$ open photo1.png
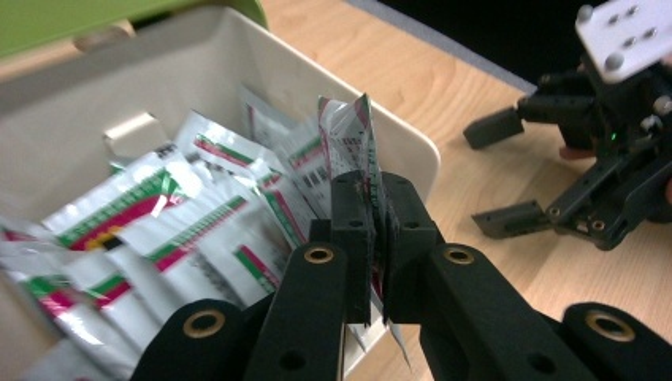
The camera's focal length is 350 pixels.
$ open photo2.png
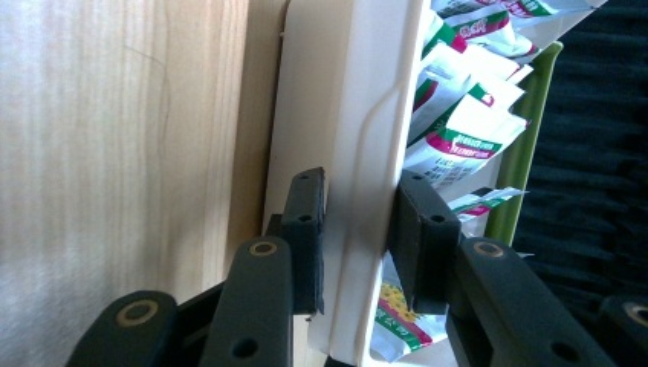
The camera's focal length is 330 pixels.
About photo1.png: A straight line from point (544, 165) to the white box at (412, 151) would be 7.8 inches long.
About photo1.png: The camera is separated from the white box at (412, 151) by 5.1 inches.
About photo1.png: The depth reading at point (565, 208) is 7.3 inches.
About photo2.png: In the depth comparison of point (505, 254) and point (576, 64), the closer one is point (505, 254).
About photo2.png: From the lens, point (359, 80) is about 3.3 inches away.
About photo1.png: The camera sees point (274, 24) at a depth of 14.8 inches.
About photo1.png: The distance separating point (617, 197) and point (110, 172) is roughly 10.1 inches.
